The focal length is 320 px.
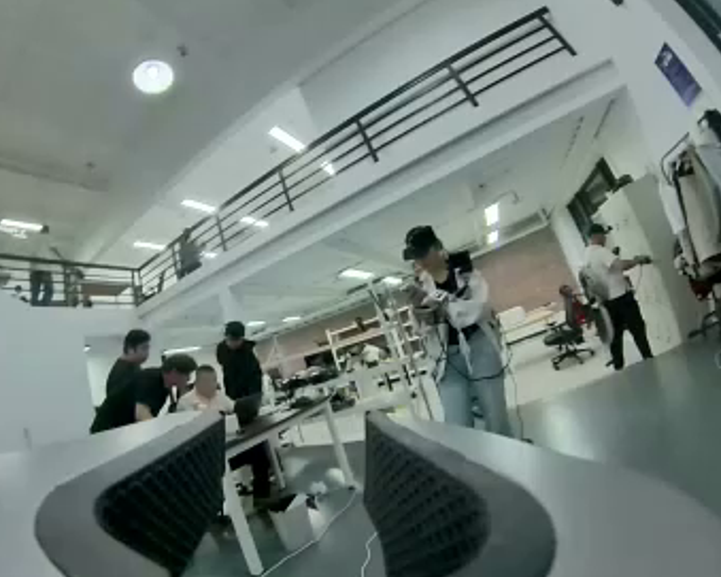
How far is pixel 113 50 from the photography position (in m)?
2.900

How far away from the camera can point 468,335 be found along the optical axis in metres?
1.792

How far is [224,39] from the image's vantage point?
361.9cm

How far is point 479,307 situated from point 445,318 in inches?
7.41

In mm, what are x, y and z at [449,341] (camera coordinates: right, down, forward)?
(498, 295, 1812)

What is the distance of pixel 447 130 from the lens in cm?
319.7

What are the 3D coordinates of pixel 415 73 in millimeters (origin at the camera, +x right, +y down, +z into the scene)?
(782, -2609, 3531)

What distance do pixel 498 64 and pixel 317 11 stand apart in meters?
2.634

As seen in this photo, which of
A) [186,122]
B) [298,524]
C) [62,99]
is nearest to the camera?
[298,524]

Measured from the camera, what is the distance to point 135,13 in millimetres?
2627

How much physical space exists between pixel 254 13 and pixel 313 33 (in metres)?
0.915

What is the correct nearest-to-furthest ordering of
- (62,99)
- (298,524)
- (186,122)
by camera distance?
(298,524) < (62,99) < (186,122)

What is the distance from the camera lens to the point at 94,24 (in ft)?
7.976

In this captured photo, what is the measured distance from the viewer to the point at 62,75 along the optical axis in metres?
2.744

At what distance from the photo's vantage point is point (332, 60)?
158.24 inches

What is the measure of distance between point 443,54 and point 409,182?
1771 millimetres

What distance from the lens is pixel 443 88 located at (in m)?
3.402

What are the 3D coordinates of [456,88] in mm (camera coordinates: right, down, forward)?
(1171, -2220, 3291)

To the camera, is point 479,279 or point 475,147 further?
point 475,147

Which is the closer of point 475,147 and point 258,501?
point 258,501

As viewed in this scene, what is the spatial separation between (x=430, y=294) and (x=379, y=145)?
2588 millimetres

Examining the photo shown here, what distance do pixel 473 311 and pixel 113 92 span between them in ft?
18.341

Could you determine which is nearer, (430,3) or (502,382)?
(502,382)
